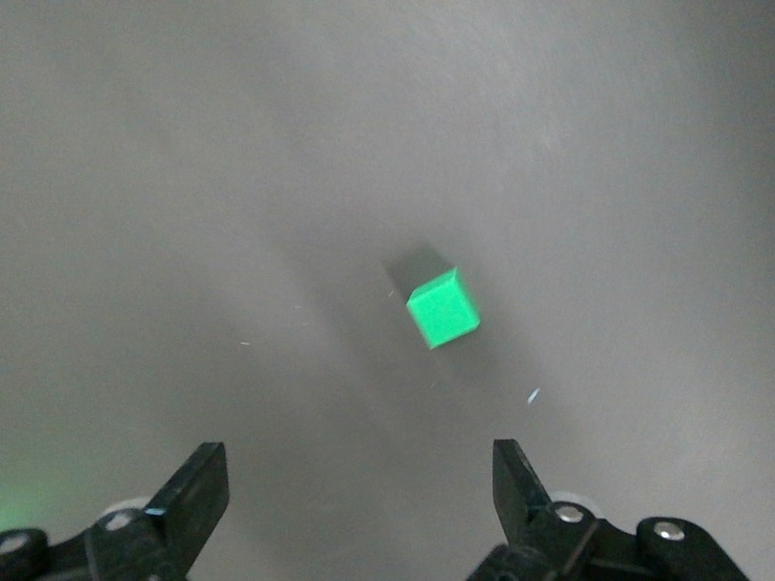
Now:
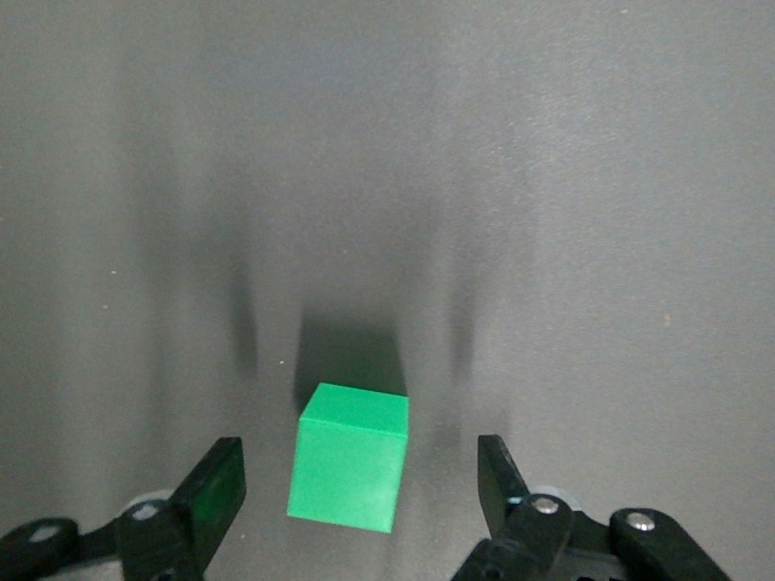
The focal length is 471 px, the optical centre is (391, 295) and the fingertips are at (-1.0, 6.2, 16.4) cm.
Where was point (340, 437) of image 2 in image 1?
[438, 296]
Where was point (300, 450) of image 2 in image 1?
[420, 320]
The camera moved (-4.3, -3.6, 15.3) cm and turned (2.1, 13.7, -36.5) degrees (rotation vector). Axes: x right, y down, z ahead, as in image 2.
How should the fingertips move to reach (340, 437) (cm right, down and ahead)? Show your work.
Same point in image 1: (438, 296)
Lens distortion: small
Corrected for the turn = (438, 296) rotated by (-2.1, -13.7, 36.5) degrees = (317, 305)
Disparity in y = 305 - 437 = -132 px
Pixels from centre = 305 - 295 = 10 px
Depth = (focal length · move down - pixels from centre · move ahead) / disparity = (471 · (-3.6) - 10 · 15.3) / (-132) = (-1695.6 - 153) / (-132) = -1848.6 / (-132) = 14.0 cm
Right of the camera = (x - centre x) · depth / focal length = (340 - 391) · 14.0 / 471 = -1.5 cm
Down from the camera = (y - centre y) · depth / focal length = (437 - 295) · 14.0 / 471 = 4.2 cm
Offset = (right, down, depth) - fingertips = (-1.5, 4.2, 14.0) - (-1.0, 6.2, 16.4) = (-0.5, -2.0, -2.4) cm
Between the fingers? no
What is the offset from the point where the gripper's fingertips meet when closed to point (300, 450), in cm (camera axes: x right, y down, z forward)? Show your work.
Same point in image 1: (420, 320)
Lens distortion: small
Corrected for the turn = (420, 320) rotated by (-2.1, -13.7, 36.5) degrees = (287, 314)
Disparity in y = 314 - 450 = -136 px
Pixels from centre = 314 - 295 = 19 px
Depth = (focal length · move down - pixels from centre · move ahead) / disparity = (471 · (-3.6) - 19 · 15.3) / (-136) = (-1695.6 - 290.7) / (-136) = -1986.3 / (-136) = 14.6 cm
Right of the camera = (x - centre x) · depth / focal length = (300 - 391) · 14.6 / 471 = -2.8 cm
Down from the camera = (y - centre y) · depth / focal length = (450 - 295) · 14.6 / 471 = 4.8 cm
Offset = (right, down, depth) - fingertips = (-2.8, 4.8, 14.6) - (-1.0, 6.2, 16.4) = (-1.8, -1.4, -1.8) cm
Between the fingers? maybe
